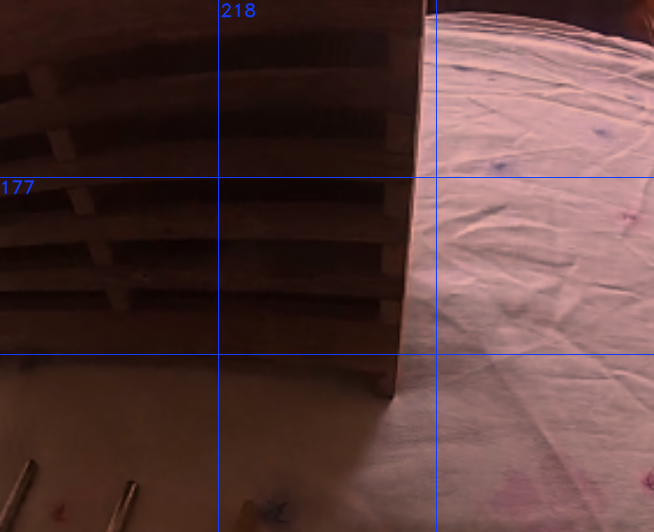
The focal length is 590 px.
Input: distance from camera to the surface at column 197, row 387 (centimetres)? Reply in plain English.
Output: It's about 16.1 cm away.
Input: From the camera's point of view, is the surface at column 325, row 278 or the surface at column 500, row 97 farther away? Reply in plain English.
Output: The surface at column 500, row 97 is farther.
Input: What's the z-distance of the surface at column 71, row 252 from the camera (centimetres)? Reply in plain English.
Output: 14.1 cm from the camera.
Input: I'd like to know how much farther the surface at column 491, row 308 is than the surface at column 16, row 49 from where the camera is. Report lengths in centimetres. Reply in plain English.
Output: Roughly 7.7 cm farther from the camera.
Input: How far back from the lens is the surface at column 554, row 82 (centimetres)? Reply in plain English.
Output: Depth: 33.9 cm.
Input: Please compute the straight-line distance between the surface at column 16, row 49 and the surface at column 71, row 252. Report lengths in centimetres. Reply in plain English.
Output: Estimated: 5.7 cm.
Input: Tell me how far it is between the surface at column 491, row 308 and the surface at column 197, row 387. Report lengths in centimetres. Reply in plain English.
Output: My estimate is 9.3 cm.
